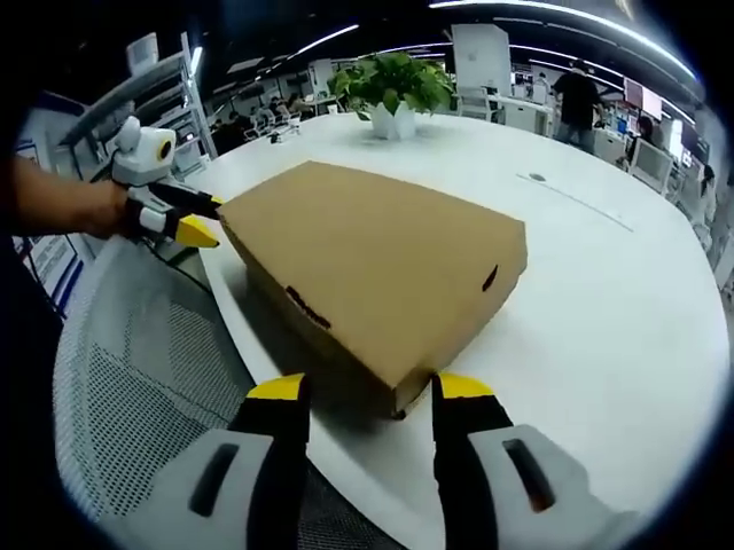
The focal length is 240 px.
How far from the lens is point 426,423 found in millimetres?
152

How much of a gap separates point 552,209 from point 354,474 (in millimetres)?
460

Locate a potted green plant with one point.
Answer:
[392,83]

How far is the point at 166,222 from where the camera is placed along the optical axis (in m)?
0.18

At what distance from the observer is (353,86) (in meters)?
0.55

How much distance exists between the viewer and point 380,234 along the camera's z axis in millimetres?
171

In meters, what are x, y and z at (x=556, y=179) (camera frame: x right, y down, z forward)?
(0.436, -0.213, 0.402)

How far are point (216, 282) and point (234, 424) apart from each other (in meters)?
0.30

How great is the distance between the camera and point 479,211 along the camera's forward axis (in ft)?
0.56

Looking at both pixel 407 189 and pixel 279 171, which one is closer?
pixel 407 189

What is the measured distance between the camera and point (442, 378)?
98 mm

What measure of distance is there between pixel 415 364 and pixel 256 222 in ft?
0.60

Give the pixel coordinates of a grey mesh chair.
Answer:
(149, 378)

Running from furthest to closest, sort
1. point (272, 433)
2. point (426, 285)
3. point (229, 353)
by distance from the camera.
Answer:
point (229, 353), point (426, 285), point (272, 433)

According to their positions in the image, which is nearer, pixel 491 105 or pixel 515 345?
pixel 515 345

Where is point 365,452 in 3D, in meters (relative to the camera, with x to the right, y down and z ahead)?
(-0.002, 0.133, 0.141)

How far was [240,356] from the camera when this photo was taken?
8.45 inches

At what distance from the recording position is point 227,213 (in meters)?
0.23

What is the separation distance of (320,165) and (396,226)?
17.8 centimetres
